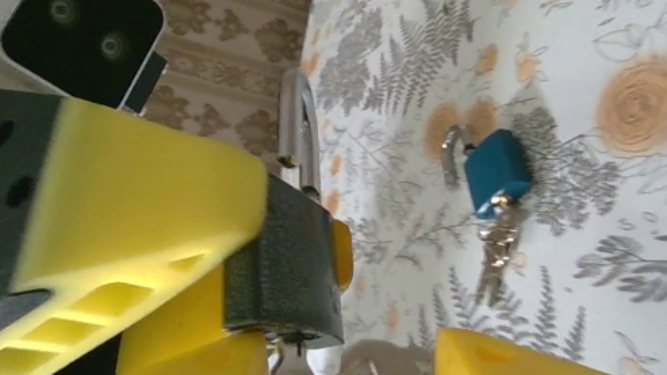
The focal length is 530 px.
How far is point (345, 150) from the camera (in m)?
0.499
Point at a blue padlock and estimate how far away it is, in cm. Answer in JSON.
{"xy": [495, 165], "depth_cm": 27.4}
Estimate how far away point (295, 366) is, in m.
0.098
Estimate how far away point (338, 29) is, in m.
0.591
